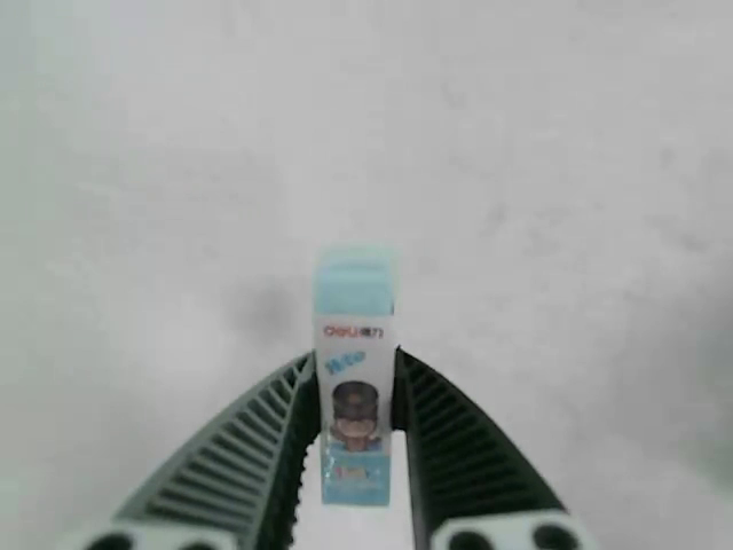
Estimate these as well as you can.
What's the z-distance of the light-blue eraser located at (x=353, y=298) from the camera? 111 millimeters.
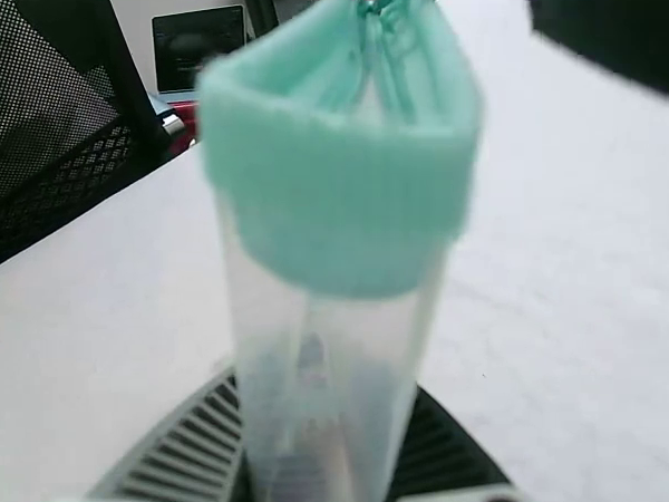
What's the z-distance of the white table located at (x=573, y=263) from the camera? 281 millimeters.
